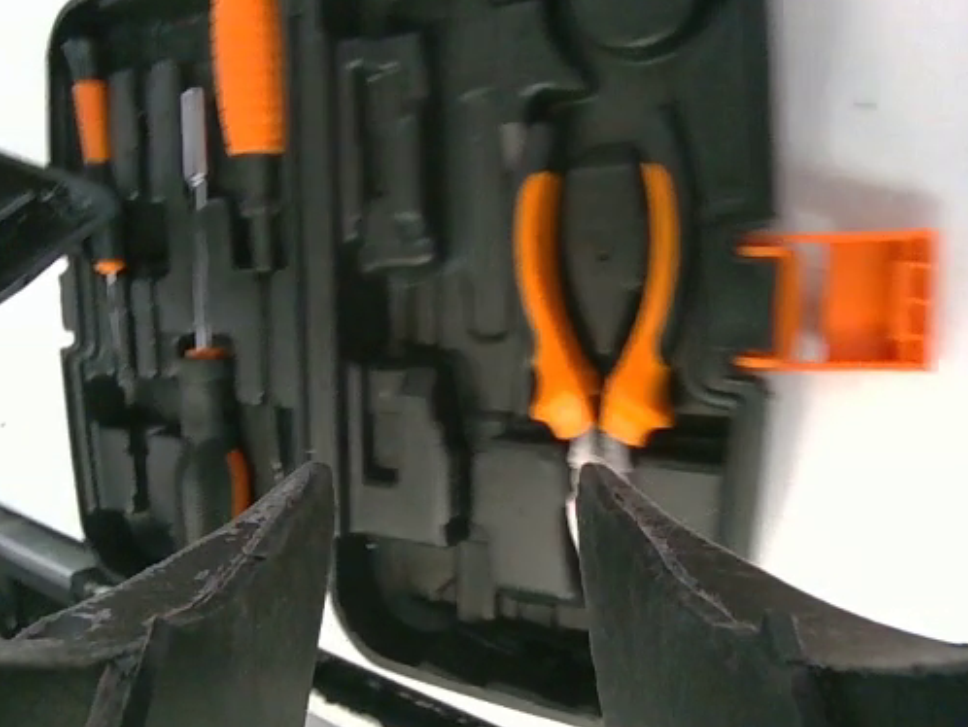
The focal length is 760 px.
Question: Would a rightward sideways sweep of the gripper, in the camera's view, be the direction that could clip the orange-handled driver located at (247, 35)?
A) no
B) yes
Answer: A

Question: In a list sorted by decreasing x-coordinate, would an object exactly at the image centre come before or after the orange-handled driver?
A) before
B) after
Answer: A

